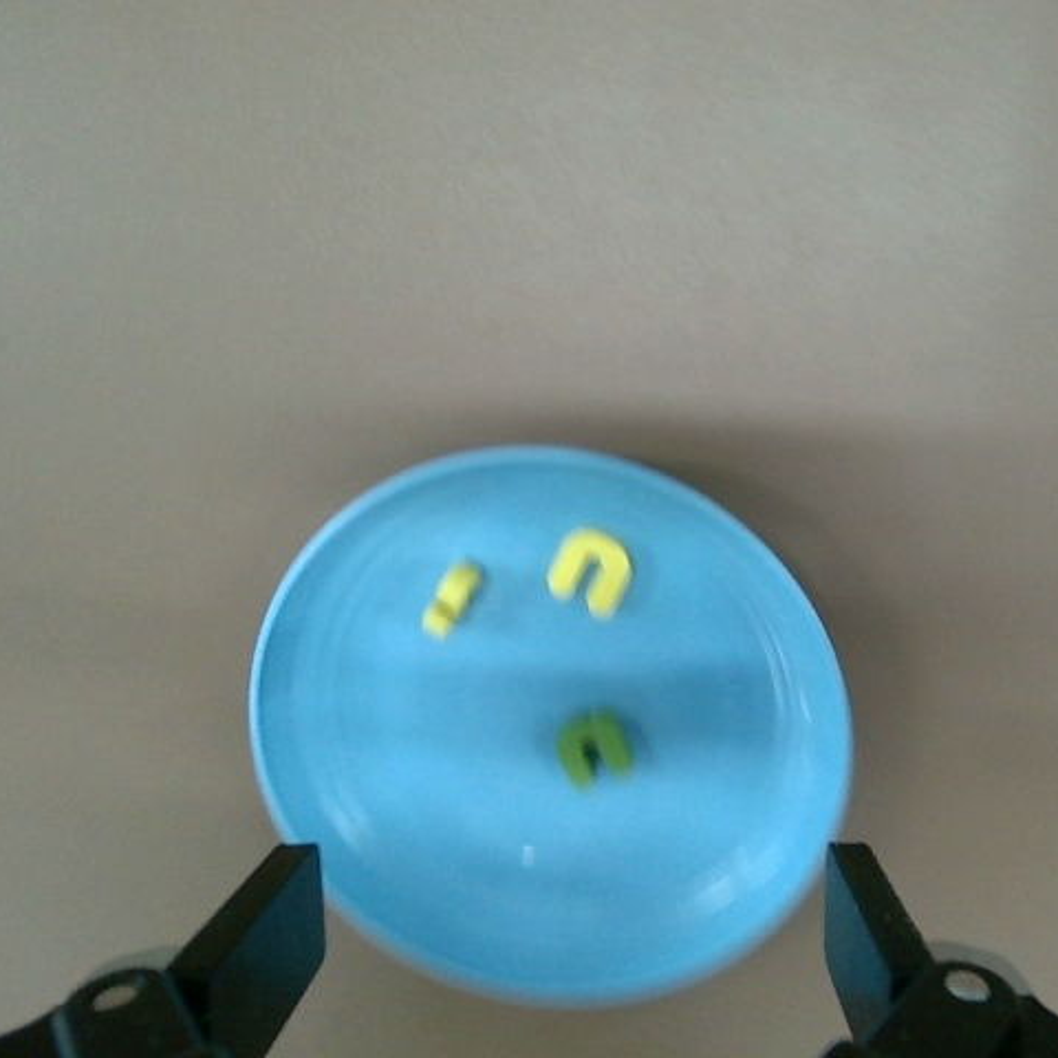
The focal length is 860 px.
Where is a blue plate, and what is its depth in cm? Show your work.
Pixel: (404, 816)
Edge pixels: (250, 726), (851, 726)
Span in the image = 851 - 250 = 601 px
Physical span ~ 19.5 cm
Distance from the camera = focal length * physical span / span in the image = 860 * 19.5 / 601 = 27.9 cm
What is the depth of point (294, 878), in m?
0.137
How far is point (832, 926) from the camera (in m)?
0.143
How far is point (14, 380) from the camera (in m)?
0.285
